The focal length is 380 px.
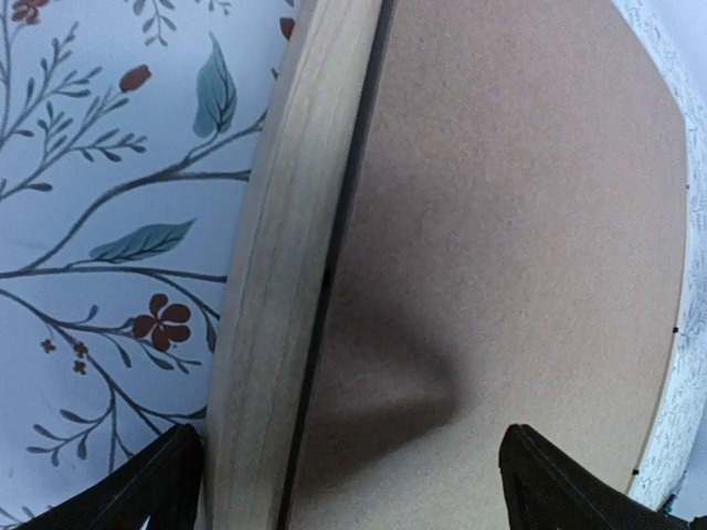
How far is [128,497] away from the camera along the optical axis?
2.24 inches

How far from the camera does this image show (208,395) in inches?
3.88

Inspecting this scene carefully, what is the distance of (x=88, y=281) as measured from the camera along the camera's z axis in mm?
83

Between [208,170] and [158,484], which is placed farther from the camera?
[208,170]

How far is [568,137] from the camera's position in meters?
0.150

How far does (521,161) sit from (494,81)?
34 millimetres

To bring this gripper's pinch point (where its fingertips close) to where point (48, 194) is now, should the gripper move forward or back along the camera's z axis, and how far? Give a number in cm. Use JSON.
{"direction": "back", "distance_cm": 1.7}

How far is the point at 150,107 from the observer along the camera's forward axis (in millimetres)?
88

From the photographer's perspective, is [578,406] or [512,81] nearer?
[512,81]

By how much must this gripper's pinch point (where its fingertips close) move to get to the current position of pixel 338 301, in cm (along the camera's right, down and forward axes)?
(-0.3, -4.1, 0.7)

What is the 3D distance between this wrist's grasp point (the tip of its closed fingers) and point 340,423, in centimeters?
1.1

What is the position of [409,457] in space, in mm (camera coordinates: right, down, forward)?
(20, 68, 116)

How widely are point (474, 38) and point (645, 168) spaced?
16.7 centimetres

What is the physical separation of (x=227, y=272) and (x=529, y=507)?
0.104 metres

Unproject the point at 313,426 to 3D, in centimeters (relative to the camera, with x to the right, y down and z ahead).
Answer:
(-1.0, 4.7, 9.9)

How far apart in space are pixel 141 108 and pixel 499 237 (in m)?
0.124

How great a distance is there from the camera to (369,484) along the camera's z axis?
0.110m

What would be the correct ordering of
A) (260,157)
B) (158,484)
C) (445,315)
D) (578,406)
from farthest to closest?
(578,406)
(445,315)
(260,157)
(158,484)

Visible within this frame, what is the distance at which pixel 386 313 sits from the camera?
109mm

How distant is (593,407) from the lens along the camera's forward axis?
169 mm

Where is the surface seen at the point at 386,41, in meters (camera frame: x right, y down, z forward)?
(0.011, -0.069, 0.106)

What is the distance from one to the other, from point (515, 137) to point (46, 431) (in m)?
0.191

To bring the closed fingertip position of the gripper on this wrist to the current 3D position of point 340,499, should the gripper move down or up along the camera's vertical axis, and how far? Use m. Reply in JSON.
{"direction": "down", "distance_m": 0.026}

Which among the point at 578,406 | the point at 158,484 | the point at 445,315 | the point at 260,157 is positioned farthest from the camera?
the point at 578,406

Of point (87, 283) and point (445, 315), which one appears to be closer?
point (87, 283)

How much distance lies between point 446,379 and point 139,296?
0.099 m

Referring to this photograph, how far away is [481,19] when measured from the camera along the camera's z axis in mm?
127
